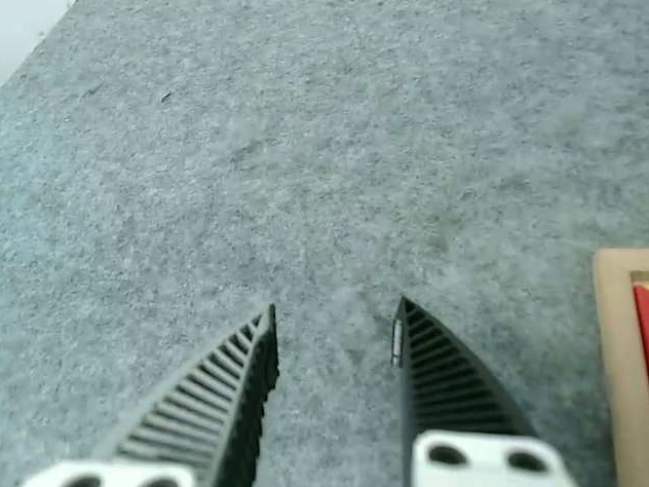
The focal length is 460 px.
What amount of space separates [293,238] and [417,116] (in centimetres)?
9.0

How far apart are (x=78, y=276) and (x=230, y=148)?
0.105 meters

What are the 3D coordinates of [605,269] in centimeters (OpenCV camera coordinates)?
(10.3, 1.0, 17.1)

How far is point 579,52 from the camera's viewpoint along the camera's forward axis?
0.230 m

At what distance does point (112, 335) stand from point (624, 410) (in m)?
0.211

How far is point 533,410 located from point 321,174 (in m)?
0.141

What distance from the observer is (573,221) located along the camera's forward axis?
0.625 feet

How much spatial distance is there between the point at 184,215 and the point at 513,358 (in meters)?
0.173

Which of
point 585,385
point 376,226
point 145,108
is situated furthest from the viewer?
point 145,108

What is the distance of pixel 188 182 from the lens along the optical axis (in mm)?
257

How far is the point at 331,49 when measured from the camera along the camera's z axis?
0.920 feet

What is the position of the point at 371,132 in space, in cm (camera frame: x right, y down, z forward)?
(2.4, -5.8, 24.1)

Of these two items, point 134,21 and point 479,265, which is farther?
point 134,21

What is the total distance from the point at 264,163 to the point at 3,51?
0.295 meters

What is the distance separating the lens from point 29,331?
0.234m

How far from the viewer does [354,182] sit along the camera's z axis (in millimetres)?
229

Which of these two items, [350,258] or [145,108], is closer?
[350,258]

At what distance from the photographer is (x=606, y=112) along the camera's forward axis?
0.689ft

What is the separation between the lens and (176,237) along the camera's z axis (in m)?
0.241

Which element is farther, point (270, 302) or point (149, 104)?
point (149, 104)

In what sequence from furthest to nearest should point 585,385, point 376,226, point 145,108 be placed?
point 145,108, point 376,226, point 585,385

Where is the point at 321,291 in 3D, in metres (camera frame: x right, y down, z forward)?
(-0.001, 0.021, 0.205)

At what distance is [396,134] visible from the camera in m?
0.236
